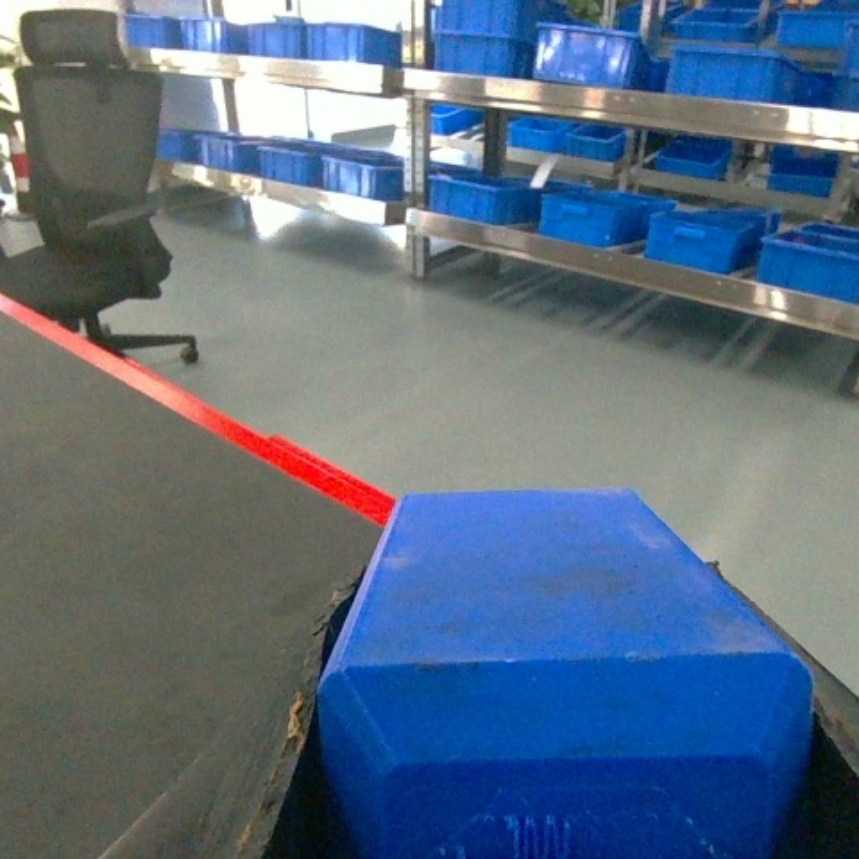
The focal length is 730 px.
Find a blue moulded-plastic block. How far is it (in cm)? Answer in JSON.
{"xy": [550, 688], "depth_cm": 6.4}
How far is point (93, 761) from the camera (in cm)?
40.5
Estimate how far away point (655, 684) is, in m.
0.065
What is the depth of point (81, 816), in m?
0.378
